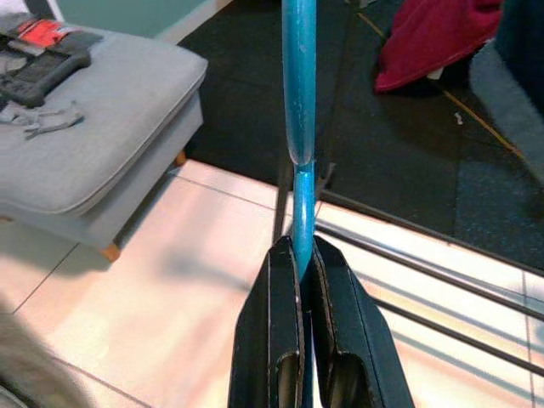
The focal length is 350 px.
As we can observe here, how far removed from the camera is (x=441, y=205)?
942mm

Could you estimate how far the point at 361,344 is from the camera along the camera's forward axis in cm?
6.6

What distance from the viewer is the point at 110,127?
652 mm

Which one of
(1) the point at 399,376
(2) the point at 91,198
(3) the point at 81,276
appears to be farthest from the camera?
(3) the point at 81,276

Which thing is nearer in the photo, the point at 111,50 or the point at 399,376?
the point at 399,376

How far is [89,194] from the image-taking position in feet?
1.962

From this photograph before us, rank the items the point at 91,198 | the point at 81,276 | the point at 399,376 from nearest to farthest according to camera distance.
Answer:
the point at 399,376, the point at 91,198, the point at 81,276

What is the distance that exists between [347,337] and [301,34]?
6.4 centimetres

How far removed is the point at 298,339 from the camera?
6.5 cm

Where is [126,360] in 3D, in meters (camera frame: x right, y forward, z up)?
(-0.309, 0.699, -0.350)

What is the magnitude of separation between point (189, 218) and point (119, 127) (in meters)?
0.336

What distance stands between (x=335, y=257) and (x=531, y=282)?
0.971 metres

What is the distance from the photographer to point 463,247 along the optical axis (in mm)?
801

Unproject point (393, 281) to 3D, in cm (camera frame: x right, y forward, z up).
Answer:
(28.7, 80.8, -21.1)

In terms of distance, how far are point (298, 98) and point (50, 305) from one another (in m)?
0.910

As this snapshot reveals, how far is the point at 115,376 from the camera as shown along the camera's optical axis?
26.78 inches

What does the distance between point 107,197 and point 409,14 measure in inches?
47.70

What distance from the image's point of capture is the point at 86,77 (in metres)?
0.742

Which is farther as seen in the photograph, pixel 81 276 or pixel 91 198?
pixel 81 276

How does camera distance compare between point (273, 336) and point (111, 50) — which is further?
point (111, 50)

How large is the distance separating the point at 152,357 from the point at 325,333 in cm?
75.6

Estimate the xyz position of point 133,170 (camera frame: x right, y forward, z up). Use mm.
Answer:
(-309, 746, 52)

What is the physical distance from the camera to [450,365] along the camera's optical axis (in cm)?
69.8
